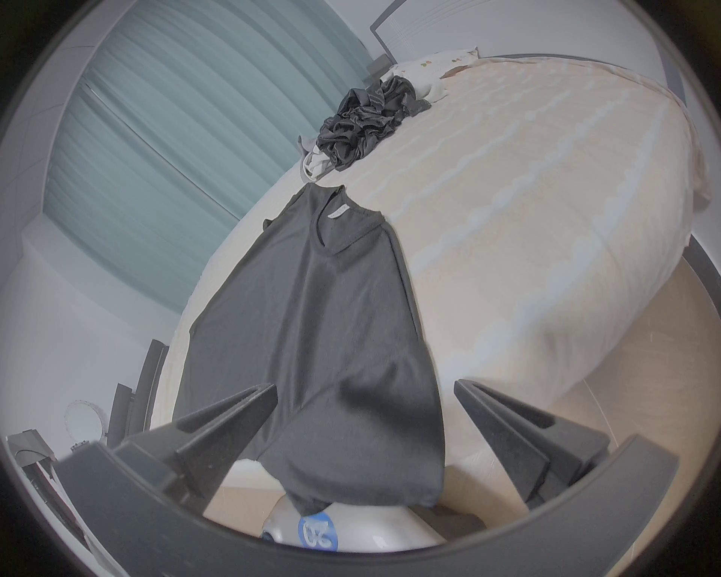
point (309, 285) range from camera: 8 in.
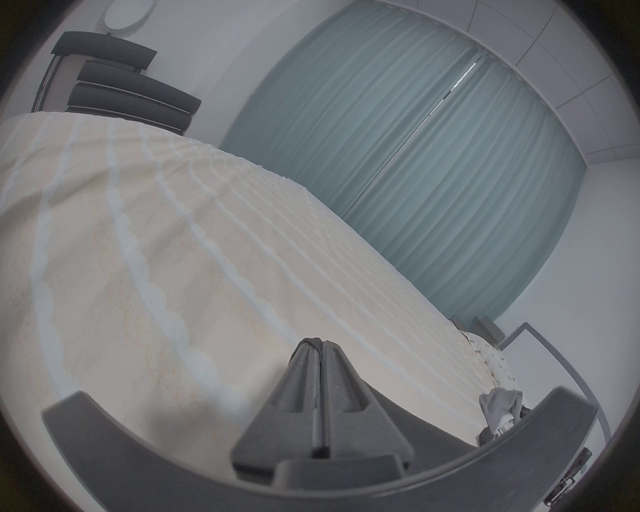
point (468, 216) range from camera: 42 in.
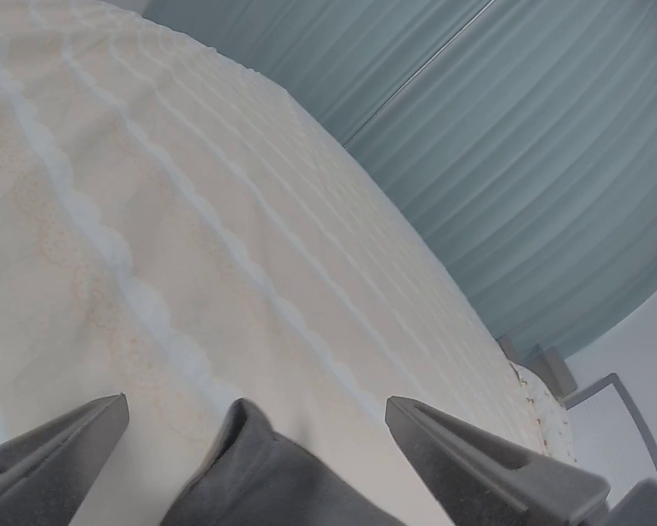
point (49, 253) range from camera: 3 in.
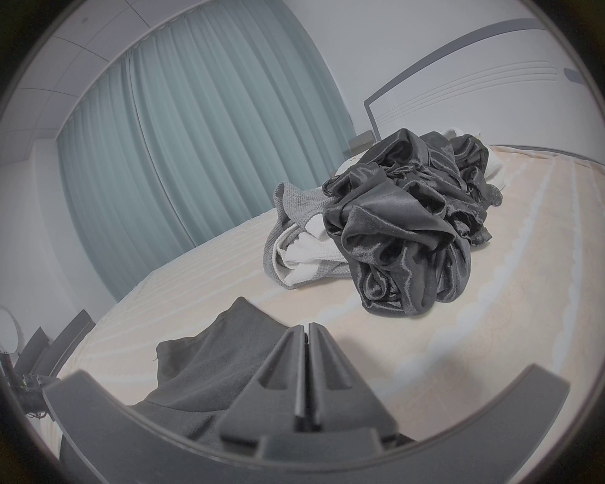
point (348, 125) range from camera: 48 in.
